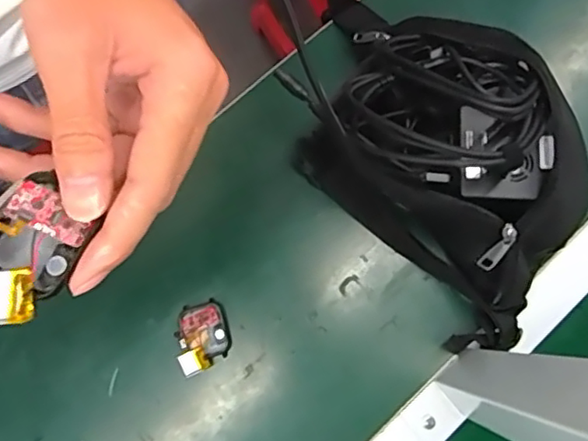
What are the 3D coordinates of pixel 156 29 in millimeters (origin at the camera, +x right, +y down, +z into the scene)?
(-50, -71, 219)

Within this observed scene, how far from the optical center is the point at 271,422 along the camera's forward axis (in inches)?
19.96

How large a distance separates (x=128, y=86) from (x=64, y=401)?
0.347 m

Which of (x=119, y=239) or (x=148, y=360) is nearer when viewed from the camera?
(x=119, y=239)

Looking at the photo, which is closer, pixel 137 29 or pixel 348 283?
pixel 137 29

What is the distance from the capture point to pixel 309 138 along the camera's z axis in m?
0.532

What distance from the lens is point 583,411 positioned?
249 mm

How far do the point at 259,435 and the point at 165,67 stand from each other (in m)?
0.367

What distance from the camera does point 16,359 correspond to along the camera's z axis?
0.520 meters

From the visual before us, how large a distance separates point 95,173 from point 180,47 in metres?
0.057

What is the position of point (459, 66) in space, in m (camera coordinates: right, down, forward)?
(0.128, -0.120, 0.455)

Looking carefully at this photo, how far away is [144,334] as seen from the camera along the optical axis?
0.518 metres

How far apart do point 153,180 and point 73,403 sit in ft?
1.176

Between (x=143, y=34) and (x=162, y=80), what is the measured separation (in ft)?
0.059

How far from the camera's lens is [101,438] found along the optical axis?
1.668 feet

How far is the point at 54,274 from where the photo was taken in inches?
9.10

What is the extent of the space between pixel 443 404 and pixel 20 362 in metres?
0.352

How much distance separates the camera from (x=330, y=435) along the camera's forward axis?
1.653 ft

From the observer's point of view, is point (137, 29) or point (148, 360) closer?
point (137, 29)

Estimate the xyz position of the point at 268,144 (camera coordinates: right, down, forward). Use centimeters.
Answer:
(-2.2, -7.0, 53.6)

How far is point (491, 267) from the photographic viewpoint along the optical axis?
0.458 m
